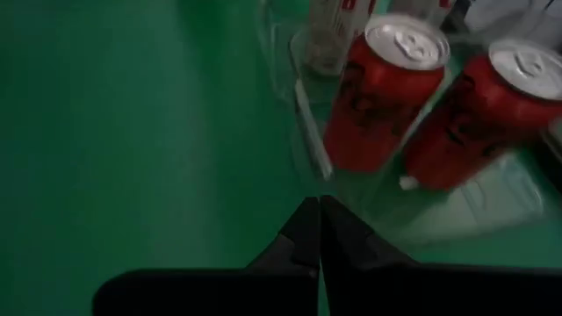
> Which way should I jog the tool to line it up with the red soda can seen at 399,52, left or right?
right
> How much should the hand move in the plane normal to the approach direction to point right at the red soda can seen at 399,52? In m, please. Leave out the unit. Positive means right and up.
0.058, 0.056
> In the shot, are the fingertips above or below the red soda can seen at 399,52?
below
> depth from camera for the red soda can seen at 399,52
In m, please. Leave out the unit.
0.171
